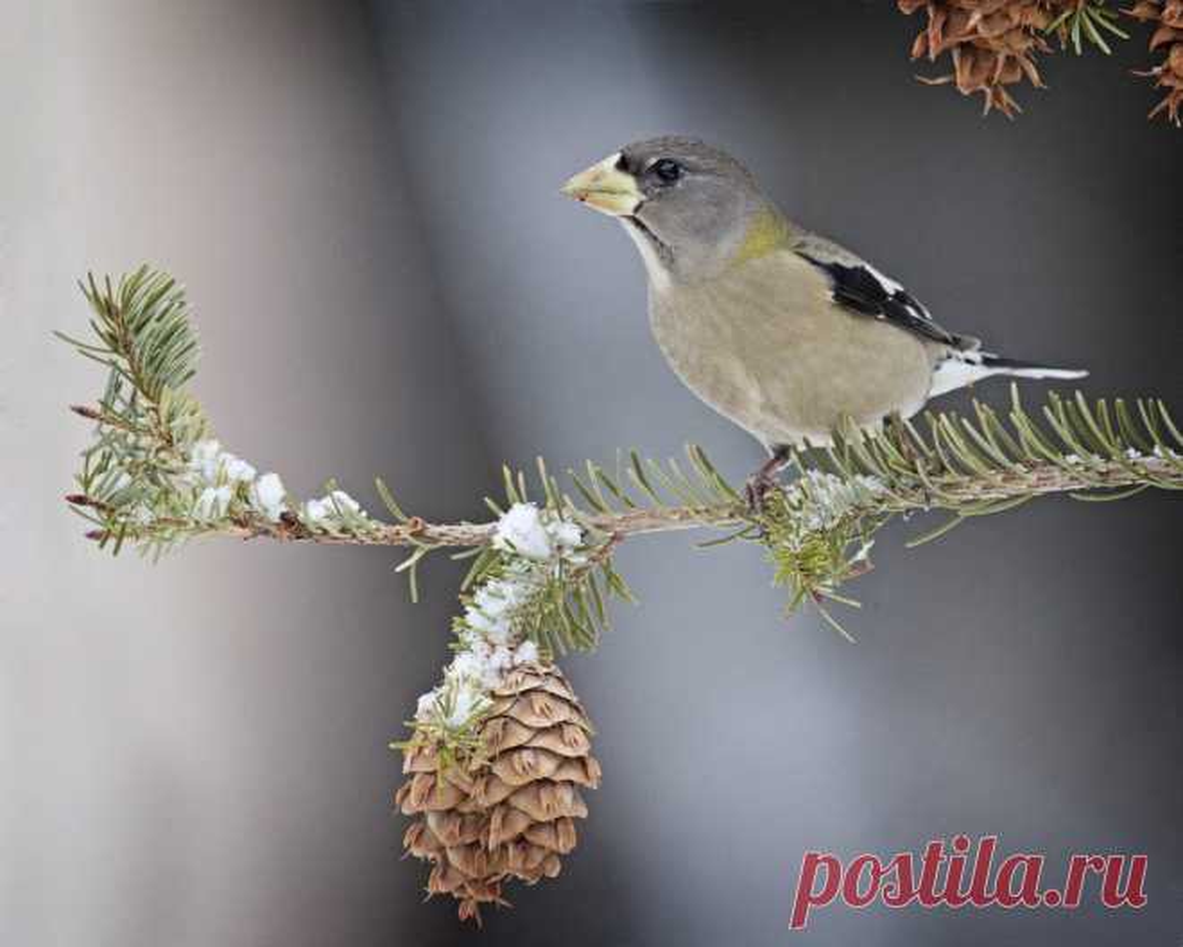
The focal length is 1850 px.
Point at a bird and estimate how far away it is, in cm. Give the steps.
Location: (773, 307)
Opposite edges: (583, 171), (920, 408)
Apparent span = sqrt((920 - 583)^2 + (408 - 171)^2) = 412 px
True span ≈ 13.1 cm
Distance = focal length * true span / apparent span = 1850 * 13.1 / 412 = 58.8 cm
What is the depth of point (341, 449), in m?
0.710
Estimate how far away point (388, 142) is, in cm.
70.6
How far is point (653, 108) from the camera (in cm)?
68.3
